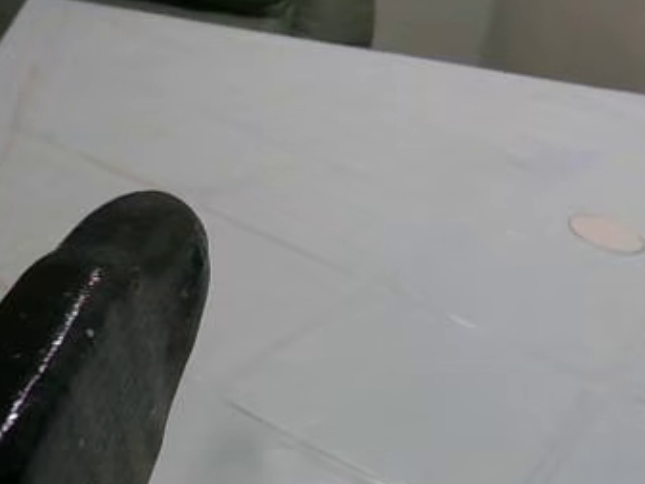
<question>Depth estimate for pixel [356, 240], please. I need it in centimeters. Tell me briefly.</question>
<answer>It's about 42.8cm away.</answer>
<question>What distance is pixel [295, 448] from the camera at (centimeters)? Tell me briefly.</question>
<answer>About 28.4cm.</answer>
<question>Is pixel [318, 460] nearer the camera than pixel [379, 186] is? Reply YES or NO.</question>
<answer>YES.</answer>
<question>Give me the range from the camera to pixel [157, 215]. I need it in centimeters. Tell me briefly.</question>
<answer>Roughly 9.5cm.</answer>
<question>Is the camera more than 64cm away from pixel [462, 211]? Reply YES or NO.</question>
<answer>NO.</answer>
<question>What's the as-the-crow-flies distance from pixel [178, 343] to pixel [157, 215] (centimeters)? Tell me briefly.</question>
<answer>Roughly 1.5cm in a straight line.</answer>
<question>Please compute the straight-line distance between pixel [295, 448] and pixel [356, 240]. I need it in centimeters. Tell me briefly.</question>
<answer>The distance is about 16.4cm.</answer>
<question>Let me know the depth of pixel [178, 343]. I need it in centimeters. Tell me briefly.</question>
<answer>About 9.5cm from the camera.</answer>
